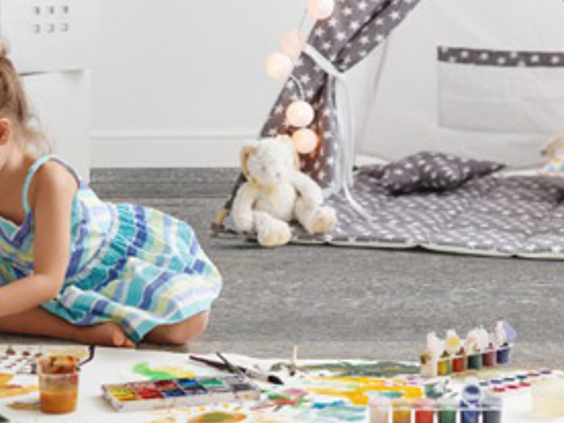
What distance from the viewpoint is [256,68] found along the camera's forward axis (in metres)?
5.30

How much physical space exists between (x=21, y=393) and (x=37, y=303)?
23 centimetres

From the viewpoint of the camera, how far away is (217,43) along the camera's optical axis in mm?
5278

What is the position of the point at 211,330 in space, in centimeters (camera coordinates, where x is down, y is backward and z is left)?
(20, -313, 12)

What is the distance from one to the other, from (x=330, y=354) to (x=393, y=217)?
1.36 meters

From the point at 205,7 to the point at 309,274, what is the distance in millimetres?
1746

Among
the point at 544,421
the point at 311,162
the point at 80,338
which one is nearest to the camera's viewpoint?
the point at 544,421

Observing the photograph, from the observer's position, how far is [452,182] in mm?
4651

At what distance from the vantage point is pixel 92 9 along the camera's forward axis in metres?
4.85

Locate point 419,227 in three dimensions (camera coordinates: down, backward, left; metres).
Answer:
(0.04, -4.12, -0.30)

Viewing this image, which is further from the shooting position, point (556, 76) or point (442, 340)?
point (556, 76)

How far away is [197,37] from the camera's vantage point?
5.27 meters

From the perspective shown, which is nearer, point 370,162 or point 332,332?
point 332,332

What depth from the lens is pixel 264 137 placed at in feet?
14.0

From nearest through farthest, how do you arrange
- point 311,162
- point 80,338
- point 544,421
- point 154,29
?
point 544,421 < point 80,338 < point 311,162 < point 154,29

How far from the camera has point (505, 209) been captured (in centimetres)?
440

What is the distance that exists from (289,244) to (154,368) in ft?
4.23

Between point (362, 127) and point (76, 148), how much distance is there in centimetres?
74

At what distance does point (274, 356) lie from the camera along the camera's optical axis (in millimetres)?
2906

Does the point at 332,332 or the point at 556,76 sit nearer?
the point at 332,332

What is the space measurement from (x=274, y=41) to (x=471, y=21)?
62 centimetres

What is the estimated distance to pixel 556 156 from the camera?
4646 millimetres

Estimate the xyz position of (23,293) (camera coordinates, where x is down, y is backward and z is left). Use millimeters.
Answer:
(120, -2773, 381)
